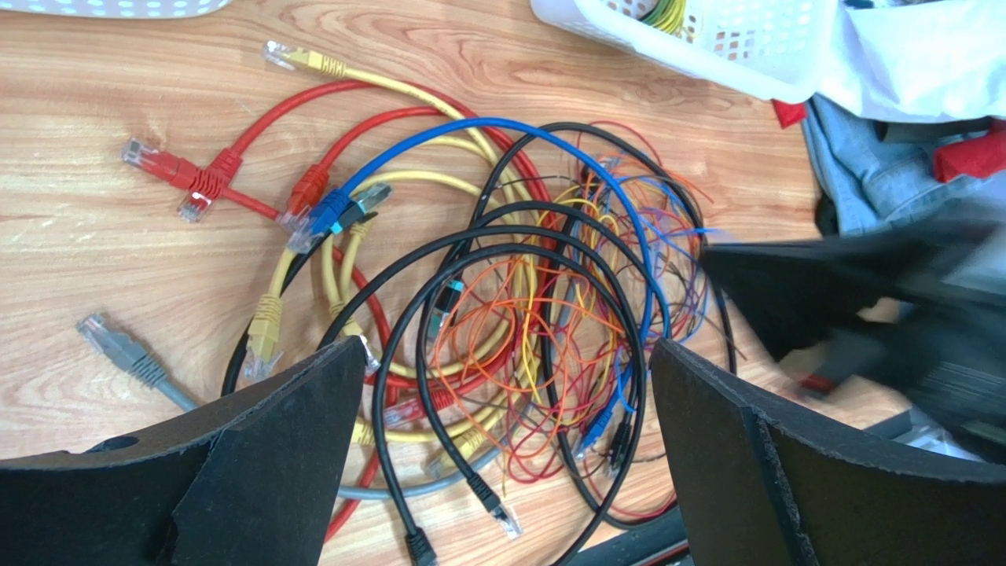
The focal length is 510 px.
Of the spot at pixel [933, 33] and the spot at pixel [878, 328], the spot at pixel [878, 328] is higher.
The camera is 311 millimetres above the tabletop.
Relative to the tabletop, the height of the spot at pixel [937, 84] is 115 millimetres.
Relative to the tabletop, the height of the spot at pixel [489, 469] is 0 millimetres.
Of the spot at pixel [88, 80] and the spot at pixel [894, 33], the spot at pixel [88, 80] is lower.
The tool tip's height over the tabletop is 180 millimetres.
